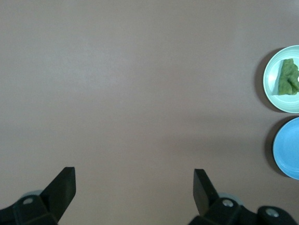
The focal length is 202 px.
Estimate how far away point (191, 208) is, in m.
0.64
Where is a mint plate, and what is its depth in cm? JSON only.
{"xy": [291, 104], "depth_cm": 61.1}
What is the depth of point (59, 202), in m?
0.13
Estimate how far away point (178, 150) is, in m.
0.63
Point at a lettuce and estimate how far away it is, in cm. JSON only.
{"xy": [290, 78], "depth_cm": 59.8}
